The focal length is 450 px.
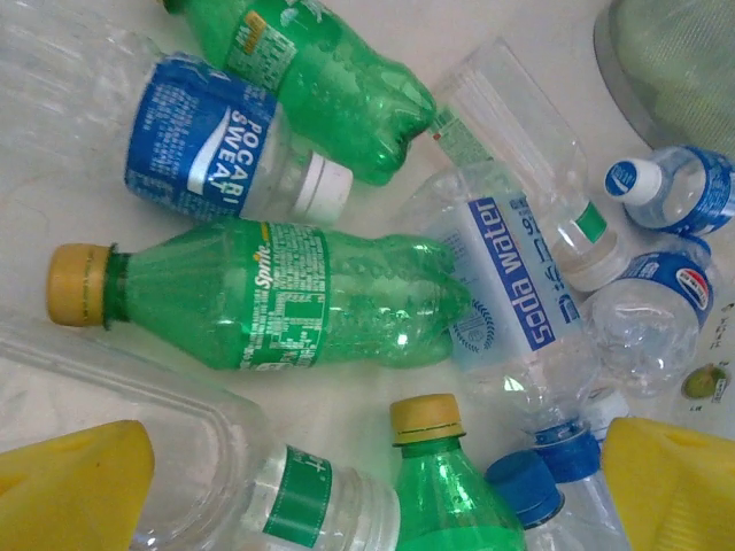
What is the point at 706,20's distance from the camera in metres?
0.33

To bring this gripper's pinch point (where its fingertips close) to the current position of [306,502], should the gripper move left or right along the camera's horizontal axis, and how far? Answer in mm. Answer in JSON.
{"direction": "left", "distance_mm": 23}

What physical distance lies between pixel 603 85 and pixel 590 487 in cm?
34.1

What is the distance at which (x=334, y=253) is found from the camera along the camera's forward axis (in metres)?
0.17

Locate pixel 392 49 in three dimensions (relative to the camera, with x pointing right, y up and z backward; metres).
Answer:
(0.017, 0.155, -0.309)

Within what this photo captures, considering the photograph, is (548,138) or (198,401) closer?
(198,401)

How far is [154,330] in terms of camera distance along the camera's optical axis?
164 mm

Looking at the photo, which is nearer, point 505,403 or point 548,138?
point 505,403

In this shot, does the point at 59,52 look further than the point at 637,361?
No

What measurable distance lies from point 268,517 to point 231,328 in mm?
64

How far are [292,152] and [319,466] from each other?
0.13 m

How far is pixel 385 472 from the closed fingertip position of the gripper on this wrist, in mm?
135

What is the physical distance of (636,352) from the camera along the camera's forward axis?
0.24 meters

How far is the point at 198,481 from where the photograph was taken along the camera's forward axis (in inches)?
5.47

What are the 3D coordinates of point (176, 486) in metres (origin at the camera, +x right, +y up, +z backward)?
(-0.058, -0.064, -0.136)

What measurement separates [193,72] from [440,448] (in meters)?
0.18

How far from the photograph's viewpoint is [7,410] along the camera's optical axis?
0.12 meters

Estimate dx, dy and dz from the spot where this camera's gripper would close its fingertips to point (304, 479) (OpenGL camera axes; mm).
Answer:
(-23, -36, -62)

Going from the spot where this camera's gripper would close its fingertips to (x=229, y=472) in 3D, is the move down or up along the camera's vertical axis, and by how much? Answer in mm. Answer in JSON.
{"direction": "down", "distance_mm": 29}

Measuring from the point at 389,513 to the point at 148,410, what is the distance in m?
0.09

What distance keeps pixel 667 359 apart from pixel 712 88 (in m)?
0.24

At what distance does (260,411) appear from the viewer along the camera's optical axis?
0.16 metres

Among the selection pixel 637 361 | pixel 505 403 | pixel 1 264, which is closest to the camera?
pixel 1 264

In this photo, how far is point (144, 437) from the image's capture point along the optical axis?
0.303 feet

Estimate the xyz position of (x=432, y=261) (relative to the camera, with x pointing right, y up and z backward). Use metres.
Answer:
(0.028, 0.006, -0.198)

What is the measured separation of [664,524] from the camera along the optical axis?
7.6 cm

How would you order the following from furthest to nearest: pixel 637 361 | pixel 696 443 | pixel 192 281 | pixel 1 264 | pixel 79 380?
pixel 637 361
pixel 1 264
pixel 192 281
pixel 79 380
pixel 696 443
